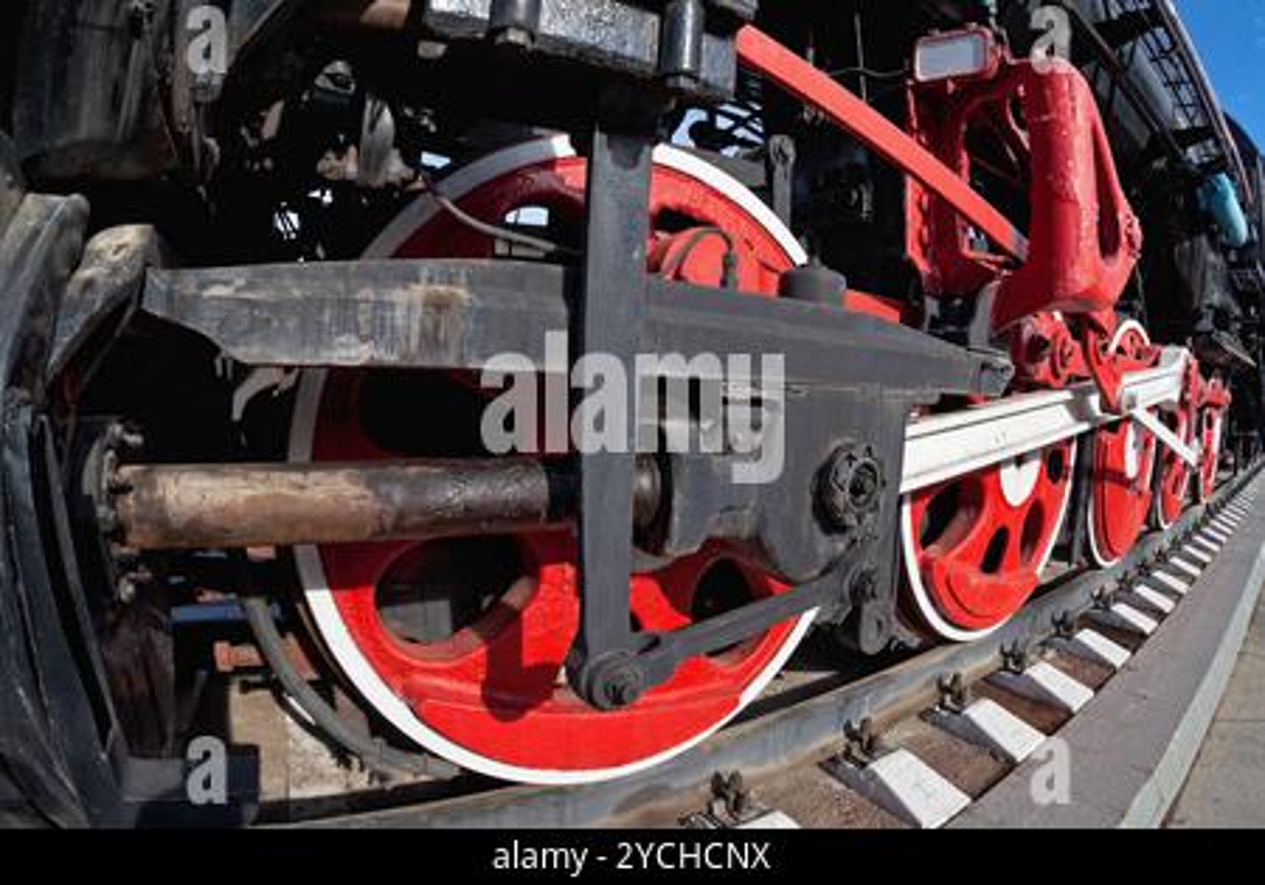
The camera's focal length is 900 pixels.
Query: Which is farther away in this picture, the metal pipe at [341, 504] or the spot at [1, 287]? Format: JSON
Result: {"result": "metal pipe at [341, 504]"}
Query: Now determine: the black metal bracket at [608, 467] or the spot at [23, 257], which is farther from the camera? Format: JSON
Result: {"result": "black metal bracket at [608, 467]"}
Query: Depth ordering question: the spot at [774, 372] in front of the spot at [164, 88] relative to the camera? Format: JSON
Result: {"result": false}
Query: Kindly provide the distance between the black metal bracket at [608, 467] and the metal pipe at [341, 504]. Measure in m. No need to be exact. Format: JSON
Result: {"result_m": 0.5}
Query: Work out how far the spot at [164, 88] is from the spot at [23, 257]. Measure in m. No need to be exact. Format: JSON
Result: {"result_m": 0.3}
